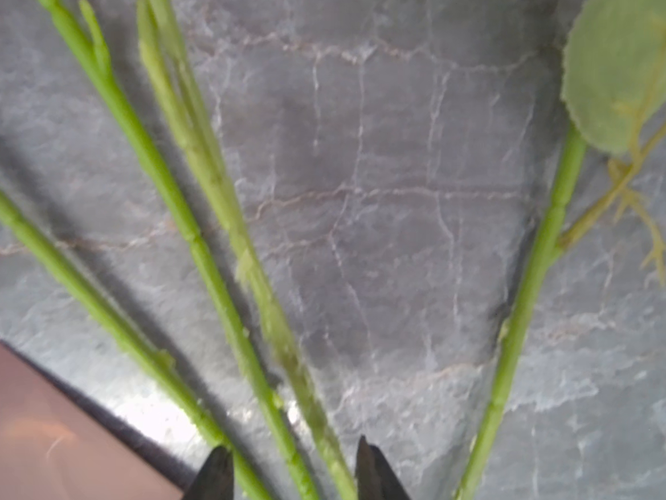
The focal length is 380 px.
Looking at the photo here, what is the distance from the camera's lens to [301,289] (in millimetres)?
107

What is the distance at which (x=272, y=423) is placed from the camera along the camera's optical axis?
116 mm

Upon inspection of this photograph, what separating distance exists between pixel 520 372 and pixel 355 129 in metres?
0.085

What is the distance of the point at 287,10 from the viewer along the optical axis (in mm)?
90

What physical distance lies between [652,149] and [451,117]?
5.7cm

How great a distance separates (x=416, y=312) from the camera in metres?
0.114

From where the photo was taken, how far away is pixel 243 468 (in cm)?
11.8

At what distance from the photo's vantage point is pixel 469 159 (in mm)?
105

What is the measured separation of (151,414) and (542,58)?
5.51 inches

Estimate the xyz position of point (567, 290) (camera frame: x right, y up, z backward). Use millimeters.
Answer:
(67, -11, -119)

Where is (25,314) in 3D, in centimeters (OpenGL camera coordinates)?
(-8.5, -1.7, -9.7)

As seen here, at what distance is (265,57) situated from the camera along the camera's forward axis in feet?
0.299

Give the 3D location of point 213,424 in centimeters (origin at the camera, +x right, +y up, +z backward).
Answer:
(-3.6, -5.0, -11.3)

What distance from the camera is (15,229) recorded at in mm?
90

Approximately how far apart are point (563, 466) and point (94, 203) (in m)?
0.164

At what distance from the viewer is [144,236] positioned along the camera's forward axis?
0.097 meters

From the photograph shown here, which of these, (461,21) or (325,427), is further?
(325,427)

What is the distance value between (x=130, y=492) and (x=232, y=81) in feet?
0.391

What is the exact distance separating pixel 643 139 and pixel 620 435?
8.9 cm
